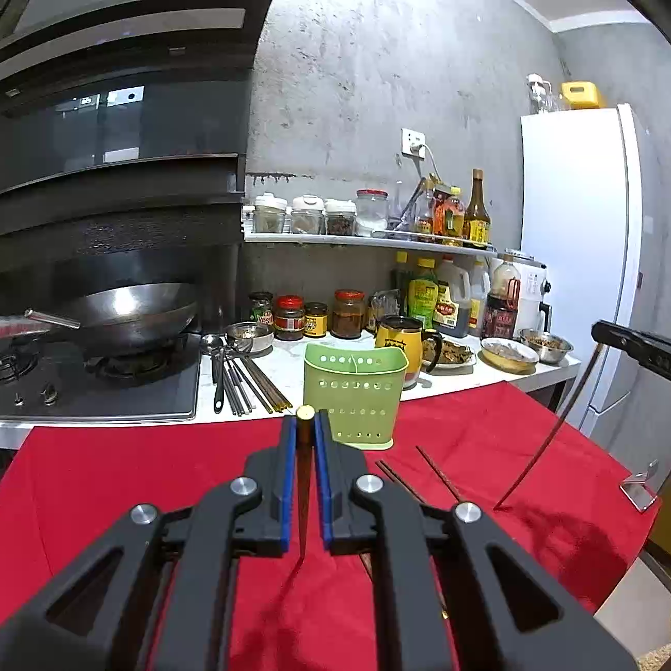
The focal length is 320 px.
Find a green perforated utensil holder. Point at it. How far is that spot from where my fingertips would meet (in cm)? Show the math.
Where the fingertips would meet: at (300, 430), depth ≈ 13.1 cm
Green perforated utensil holder: at (357, 385), depth ≈ 41.0 cm
Ahead = object depth − fingertip depth = 41.0 − 13.1 = 27.9 cm
Right of the fingertips ≈ 7.4 cm
Down from the fingertips ≈ 1.5 cm
Total distance = √(ahead² + right² + down²) = √(27.9² + 7.4² + 1.5²) = 28.9 cm
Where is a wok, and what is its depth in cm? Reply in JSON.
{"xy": [128, 324], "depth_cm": 48.8}
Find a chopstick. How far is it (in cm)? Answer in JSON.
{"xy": [420, 450], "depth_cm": 43.5}
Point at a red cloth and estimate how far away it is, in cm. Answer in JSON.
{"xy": [306, 616], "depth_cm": 20.9}
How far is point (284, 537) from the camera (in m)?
0.06
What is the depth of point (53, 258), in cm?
67.4
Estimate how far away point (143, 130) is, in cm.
58.5
